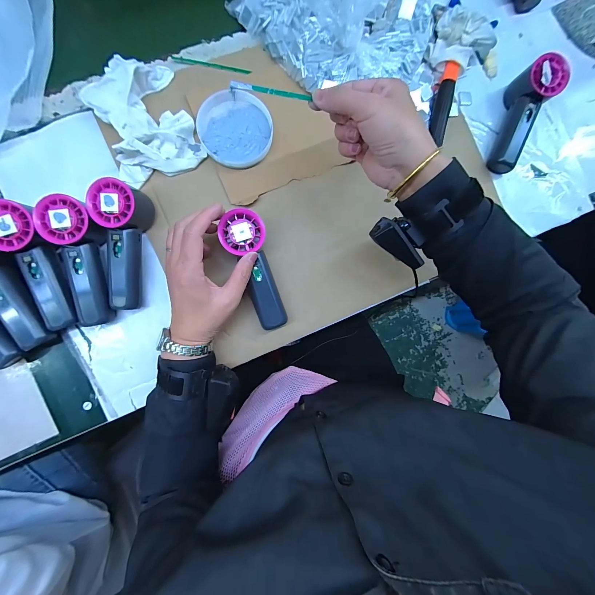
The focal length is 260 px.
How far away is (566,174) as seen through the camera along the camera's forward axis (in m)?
0.43

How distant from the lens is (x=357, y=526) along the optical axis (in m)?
0.17

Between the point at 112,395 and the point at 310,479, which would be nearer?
the point at 310,479

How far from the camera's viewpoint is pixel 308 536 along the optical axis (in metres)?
0.17

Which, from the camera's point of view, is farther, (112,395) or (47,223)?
(112,395)

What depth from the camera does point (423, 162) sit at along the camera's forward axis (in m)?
0.24

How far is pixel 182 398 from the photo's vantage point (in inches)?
12.09

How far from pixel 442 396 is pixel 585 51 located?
627mm

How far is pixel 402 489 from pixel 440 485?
0.086 feet

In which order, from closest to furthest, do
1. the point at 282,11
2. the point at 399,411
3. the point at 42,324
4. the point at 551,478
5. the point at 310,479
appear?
the point at 551,478 < the point at 310,479 < the point at 399,411 < the point at 42,324 < the point at 282,11

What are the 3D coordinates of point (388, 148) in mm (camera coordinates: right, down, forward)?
(86, -142, 250)

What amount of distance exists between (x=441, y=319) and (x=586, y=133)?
812 millimetres

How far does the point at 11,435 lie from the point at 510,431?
559mm

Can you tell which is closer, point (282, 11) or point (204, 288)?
point (204, 288)

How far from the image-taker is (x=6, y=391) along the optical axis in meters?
0.35

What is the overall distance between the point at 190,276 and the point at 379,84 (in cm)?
27.6

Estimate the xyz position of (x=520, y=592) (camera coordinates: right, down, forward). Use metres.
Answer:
(0.090, 0.119, 0.106)

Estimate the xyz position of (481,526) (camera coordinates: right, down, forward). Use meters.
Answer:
(0.112, 0.139, 0.160)

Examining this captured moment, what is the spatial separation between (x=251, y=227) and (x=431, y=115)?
0.33m

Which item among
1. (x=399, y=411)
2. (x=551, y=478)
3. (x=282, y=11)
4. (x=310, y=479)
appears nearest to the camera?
(x=551, y=478)

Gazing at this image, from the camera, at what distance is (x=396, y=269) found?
376 mm

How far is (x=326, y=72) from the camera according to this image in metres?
0.37

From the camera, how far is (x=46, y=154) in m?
0.35
